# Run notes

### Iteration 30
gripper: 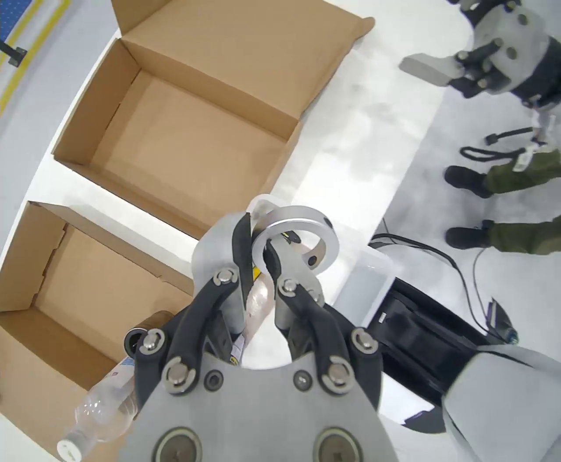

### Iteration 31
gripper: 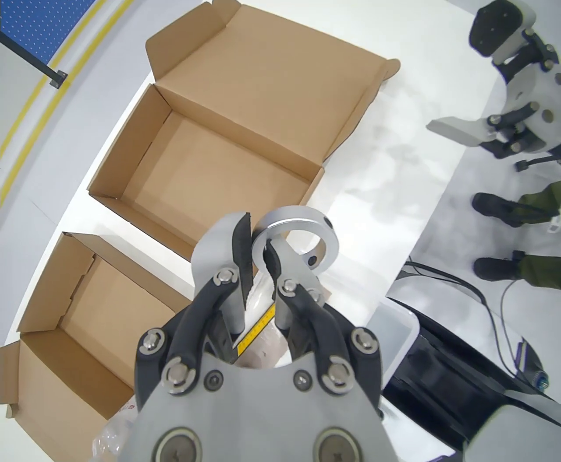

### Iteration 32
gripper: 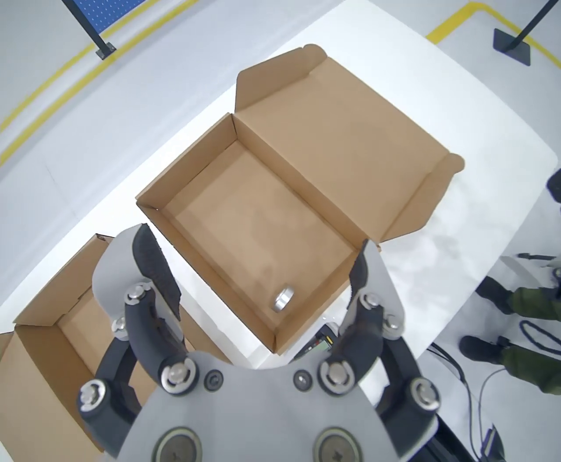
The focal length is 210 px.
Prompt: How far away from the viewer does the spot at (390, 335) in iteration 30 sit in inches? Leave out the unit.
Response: 30.8


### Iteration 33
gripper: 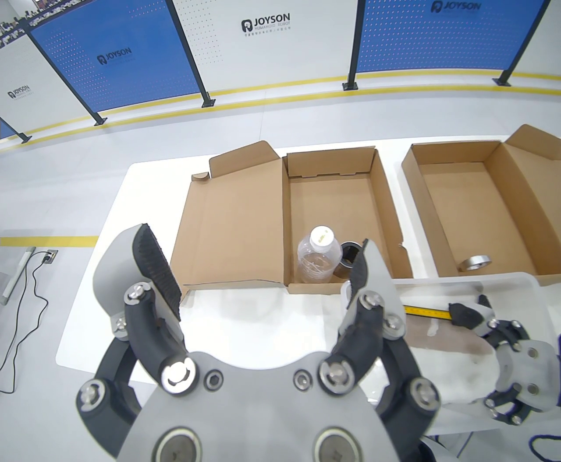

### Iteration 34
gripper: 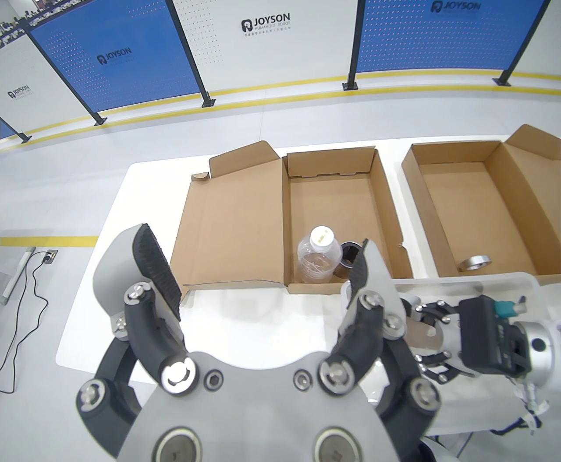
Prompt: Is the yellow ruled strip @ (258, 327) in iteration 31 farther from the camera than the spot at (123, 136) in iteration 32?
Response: No


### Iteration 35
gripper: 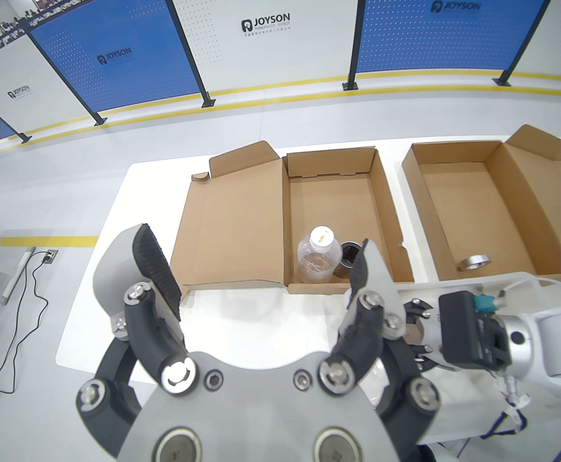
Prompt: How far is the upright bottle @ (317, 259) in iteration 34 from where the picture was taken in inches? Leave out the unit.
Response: 11.8

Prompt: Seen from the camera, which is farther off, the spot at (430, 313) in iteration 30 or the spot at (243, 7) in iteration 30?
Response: spot at (430, 313) in iteration 30

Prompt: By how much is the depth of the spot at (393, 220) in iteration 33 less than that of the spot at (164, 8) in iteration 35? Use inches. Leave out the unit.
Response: 45.8

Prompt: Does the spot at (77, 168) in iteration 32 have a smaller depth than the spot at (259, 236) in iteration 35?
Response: No

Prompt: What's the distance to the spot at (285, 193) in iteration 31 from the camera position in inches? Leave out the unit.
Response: 14.3

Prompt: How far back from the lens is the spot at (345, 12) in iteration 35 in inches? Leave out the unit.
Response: 60.1

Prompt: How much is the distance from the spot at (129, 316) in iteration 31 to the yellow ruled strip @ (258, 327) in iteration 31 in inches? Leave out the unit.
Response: 9.4

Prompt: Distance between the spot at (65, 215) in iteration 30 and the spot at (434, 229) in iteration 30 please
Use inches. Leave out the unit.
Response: 55.1

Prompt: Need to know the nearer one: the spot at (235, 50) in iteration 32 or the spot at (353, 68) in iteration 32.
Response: spot at (353, 68) in iteration 32

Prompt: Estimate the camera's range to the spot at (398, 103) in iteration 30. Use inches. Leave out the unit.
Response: 13.7

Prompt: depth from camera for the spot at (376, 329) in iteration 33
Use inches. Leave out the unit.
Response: 3.0

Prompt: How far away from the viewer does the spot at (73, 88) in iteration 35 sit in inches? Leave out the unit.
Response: 84.5

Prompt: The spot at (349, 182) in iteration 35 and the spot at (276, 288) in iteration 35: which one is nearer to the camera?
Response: spot at (276, 288) in iteration 35

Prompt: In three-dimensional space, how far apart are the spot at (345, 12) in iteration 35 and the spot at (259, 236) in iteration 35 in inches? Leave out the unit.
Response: 85.3

